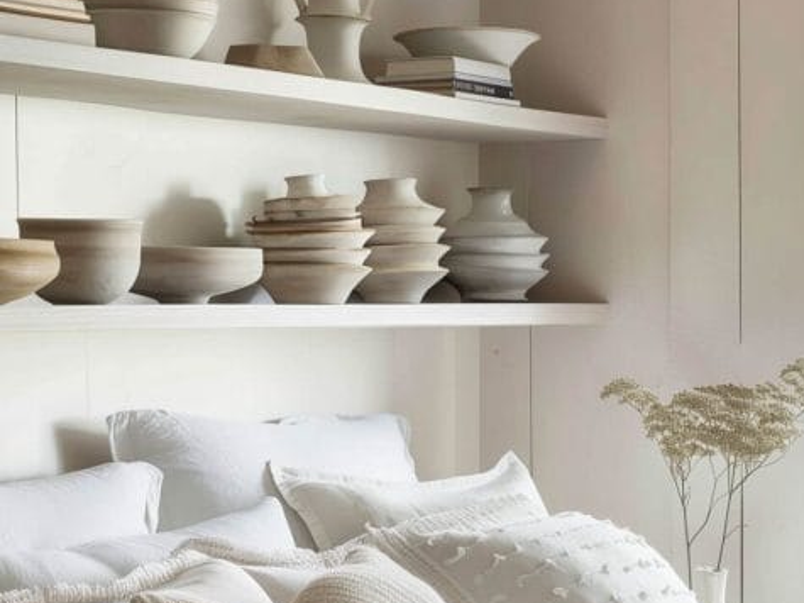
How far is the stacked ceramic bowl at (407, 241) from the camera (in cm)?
402.3
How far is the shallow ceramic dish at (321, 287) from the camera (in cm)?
372.7
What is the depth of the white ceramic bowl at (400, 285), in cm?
403.5
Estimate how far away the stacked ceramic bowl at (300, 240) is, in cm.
373.2
